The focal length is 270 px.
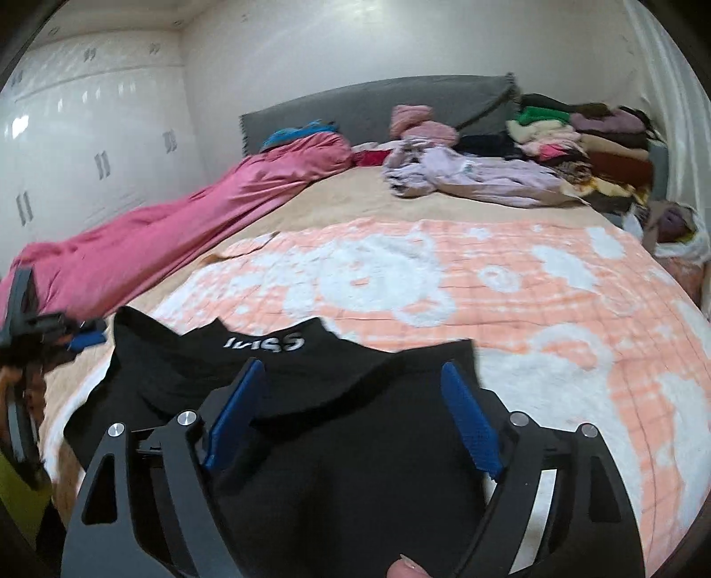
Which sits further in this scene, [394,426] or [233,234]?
[233,234]

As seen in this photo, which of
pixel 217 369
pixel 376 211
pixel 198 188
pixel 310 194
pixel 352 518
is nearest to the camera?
pixel 352 518

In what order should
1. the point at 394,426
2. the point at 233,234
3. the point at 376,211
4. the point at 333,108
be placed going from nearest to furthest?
the point at 394,426 < the point at 376,211 < the point at 233,234 < the point at 333,108

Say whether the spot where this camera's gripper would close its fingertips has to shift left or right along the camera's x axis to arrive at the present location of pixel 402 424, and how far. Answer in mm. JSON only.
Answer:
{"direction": "right", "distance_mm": 33}

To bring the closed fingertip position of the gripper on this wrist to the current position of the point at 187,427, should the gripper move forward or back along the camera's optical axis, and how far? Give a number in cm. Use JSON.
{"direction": "back", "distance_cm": 6.8}

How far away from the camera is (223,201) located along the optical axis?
0.759 meters

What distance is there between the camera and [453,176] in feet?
2.359

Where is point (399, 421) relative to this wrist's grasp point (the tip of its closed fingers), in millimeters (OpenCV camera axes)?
(31, 54, 46)

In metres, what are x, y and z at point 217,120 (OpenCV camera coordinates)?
(-1.334, -1.690, 2.046)

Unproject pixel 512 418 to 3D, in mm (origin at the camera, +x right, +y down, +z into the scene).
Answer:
(48, 38, 65)

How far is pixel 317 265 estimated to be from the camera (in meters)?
0.444

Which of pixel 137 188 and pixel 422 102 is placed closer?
pixel 422 102

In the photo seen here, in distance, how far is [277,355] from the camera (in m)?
0.254

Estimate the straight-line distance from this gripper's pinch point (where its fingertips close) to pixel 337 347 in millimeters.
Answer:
126

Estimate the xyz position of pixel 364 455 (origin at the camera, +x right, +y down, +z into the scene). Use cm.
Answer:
(0.7, 10.7, 15.6)

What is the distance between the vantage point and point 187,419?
2.53 inches

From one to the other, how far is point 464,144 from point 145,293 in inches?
68.25

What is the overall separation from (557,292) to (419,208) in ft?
1.418

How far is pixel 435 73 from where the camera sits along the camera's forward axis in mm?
1451

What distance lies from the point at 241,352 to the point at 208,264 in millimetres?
391

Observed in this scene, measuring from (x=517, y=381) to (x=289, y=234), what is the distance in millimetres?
570

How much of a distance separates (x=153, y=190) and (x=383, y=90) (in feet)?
6.913

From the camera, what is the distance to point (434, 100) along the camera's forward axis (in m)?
1.455

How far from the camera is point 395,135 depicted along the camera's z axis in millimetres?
1514

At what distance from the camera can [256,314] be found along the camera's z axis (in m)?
0.351

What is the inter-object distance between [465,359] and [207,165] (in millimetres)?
3068
